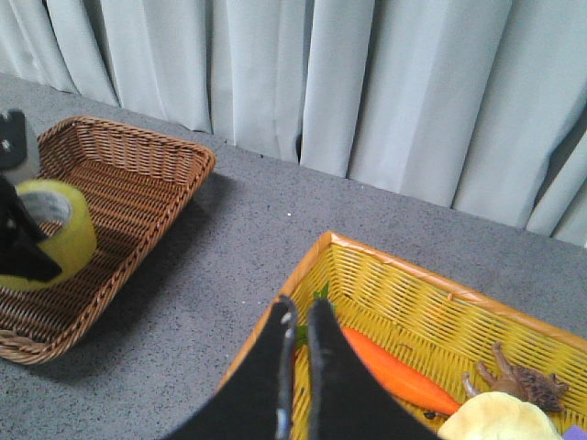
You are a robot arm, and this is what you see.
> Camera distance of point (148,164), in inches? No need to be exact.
Depth: 25 inches.
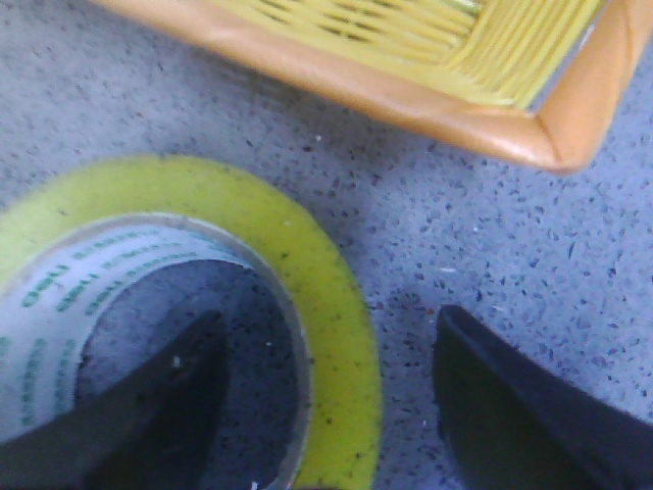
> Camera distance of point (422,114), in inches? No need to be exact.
Depth: 4 inches.
